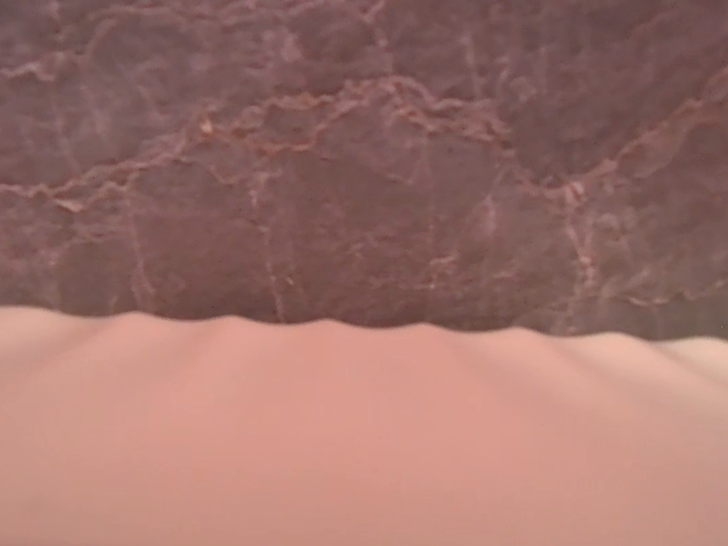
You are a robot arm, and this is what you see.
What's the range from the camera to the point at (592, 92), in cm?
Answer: 8 cm
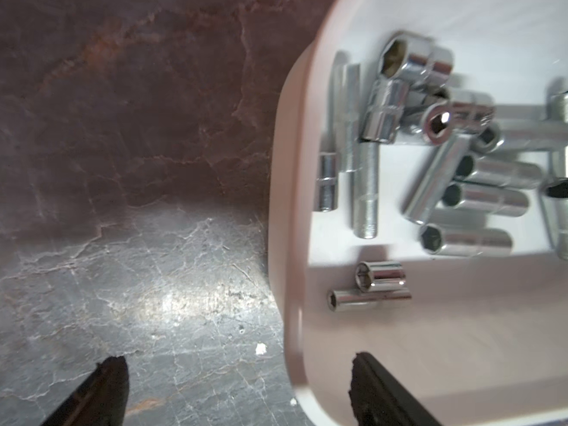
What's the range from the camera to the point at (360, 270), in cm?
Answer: 17 cm
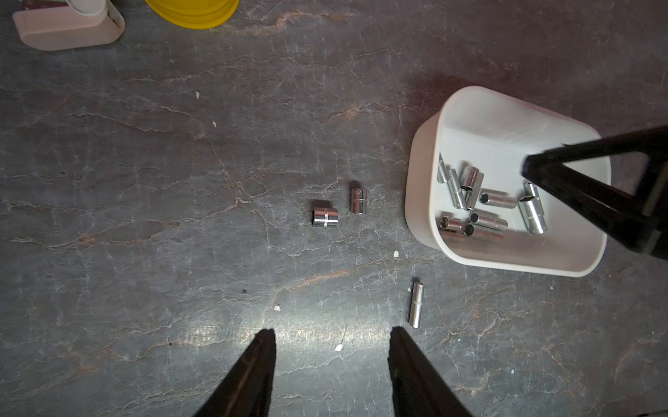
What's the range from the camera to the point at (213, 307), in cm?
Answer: 23 cm
